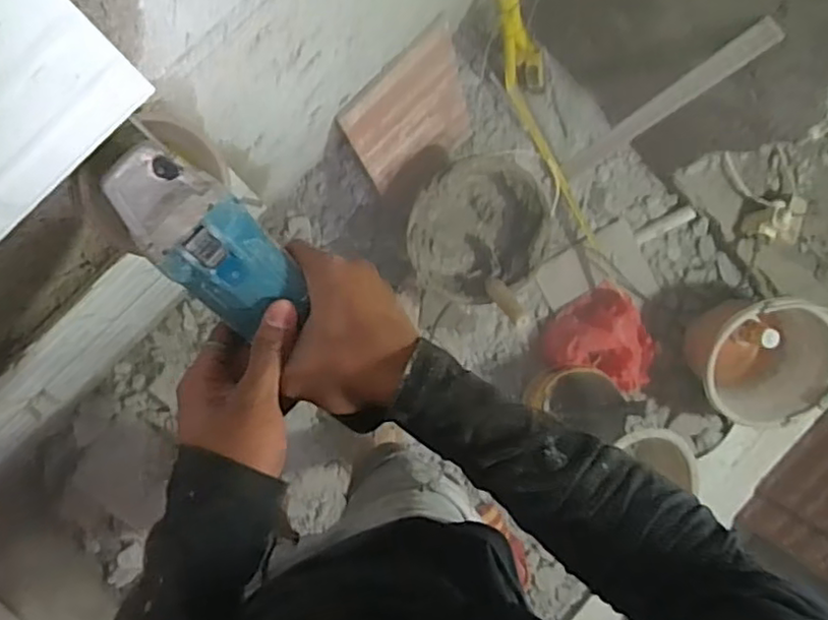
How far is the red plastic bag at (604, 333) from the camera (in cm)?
145.5
